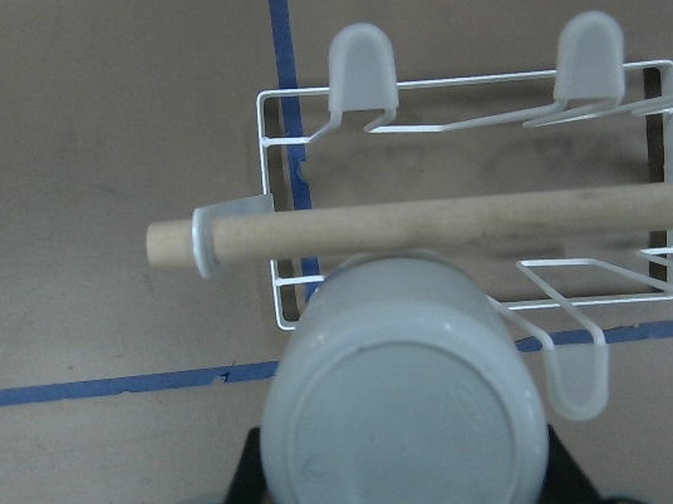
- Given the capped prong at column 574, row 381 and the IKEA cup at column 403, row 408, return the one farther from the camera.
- The capped prong.
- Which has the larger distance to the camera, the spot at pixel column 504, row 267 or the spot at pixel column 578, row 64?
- The spot at pixel column 504, row 267.
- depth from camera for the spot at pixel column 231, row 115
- 32.5 cm.
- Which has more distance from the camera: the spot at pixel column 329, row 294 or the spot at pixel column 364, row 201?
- The spot at pixel column 364, row 201.
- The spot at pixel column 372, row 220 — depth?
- 15.8 cm.
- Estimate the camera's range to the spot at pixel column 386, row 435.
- 13.8 cm.
